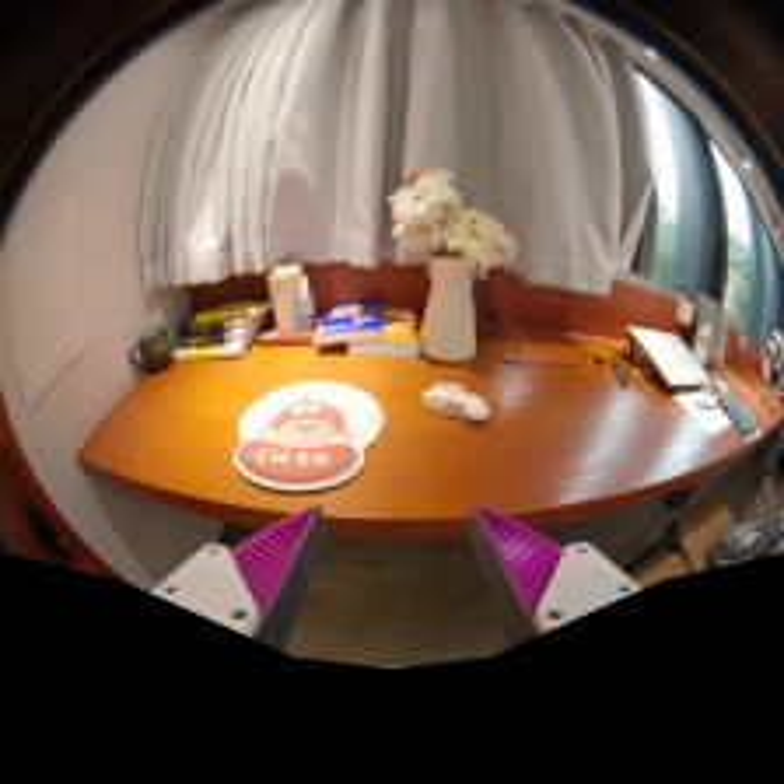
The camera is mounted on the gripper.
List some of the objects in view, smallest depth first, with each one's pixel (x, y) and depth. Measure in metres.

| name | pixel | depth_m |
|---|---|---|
| pink cartoon placemat | [316, 435] | 0.426 |
| white flower bouquet | [432, 218] | 0.448 |
| white computer mouse | [477, 407] | 0.459 |
| dark green mug | [155, 344] | 0.561 |
| white flower vase | [449, 320] | 0.596 |
| white tumbler | [285, 281] | 0.638 |
| clear plastic bottle | [306, 309] | 0.667 |
| blue book | [362, 320] | 0.673 |

